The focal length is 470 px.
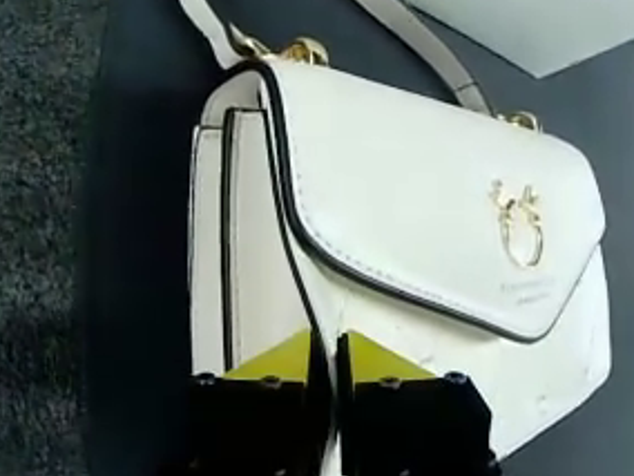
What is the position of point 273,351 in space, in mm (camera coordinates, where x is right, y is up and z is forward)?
(-10, -26, 104)

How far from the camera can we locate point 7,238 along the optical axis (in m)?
0.124

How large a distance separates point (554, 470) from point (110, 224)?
31.4cm

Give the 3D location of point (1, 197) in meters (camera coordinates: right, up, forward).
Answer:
(-0.099, 0.009, 0.124)

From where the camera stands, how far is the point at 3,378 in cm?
11.7

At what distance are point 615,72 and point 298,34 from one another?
50.0 cm

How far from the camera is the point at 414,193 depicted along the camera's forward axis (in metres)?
0.128

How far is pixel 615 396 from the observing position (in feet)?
1.129

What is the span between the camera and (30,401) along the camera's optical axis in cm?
12.1

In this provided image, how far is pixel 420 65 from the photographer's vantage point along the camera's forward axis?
245 millimetres

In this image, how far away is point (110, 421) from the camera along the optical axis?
0.442ft

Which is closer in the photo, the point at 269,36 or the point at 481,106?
the point at 269,36

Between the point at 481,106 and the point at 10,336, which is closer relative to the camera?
the point at 10,336

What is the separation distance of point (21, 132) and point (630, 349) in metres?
0.488

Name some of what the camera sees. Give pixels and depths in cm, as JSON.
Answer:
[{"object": "white handbag", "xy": [394, 240], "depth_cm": 12.1}]

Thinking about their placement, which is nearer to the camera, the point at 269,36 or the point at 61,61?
the point at 61,61

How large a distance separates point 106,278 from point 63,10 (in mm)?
98

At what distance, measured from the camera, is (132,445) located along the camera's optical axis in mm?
137
